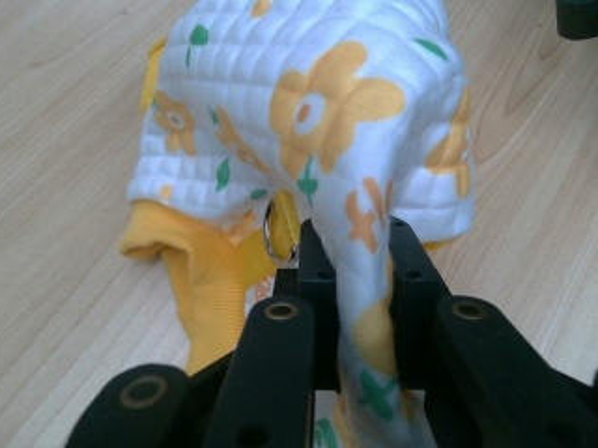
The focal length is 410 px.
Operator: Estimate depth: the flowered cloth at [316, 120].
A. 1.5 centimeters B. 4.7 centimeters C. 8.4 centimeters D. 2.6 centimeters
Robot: C.
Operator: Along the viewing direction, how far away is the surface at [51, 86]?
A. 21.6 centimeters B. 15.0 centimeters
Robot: A.
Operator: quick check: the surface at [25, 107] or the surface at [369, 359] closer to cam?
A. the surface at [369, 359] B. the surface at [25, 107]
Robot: A.
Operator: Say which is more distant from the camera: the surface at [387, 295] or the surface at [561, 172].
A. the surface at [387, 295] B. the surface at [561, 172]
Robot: B.
